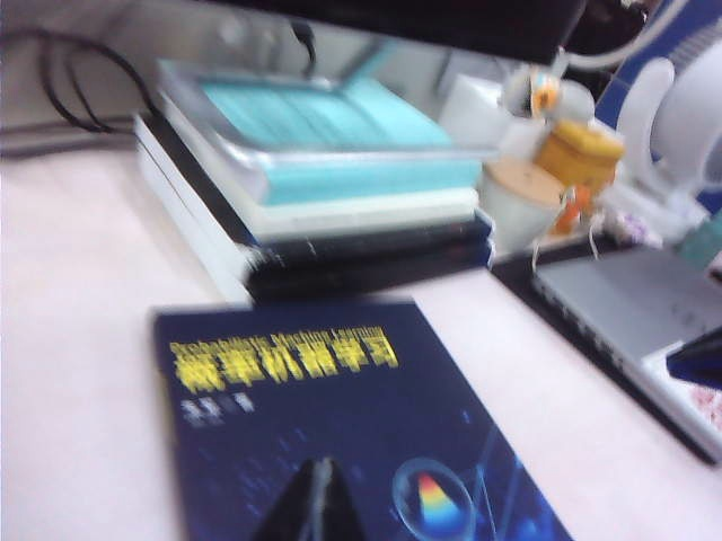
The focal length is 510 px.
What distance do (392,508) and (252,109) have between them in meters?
0.311

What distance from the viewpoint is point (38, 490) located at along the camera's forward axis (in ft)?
0.783

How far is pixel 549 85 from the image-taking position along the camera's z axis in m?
0.605

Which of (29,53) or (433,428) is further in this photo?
(29,53)

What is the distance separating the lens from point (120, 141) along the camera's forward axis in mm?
487

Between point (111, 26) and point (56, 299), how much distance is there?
233 millimetres

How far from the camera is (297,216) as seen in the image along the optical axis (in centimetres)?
38.1

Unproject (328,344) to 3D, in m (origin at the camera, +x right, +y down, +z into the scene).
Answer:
(-0.028, 0.050, 0.349)

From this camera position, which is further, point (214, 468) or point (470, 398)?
point (470, 398)

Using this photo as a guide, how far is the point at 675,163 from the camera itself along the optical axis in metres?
0.725

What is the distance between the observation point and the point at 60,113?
44.7 centimetres

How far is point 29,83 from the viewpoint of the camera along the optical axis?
416 mm

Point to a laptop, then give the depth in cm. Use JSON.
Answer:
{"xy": [632, 328], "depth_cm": 50.9}

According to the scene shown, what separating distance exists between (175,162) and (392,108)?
0.762 ft

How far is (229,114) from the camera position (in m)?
0.393

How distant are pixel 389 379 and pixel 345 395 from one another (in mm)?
37

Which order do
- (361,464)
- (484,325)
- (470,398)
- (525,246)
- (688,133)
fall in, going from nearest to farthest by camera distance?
(361,464)
(470,398)
(484,325)
(525,246)
(688,133)

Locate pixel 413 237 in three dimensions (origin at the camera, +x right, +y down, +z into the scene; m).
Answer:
(0.038, -0.031, 0.456)
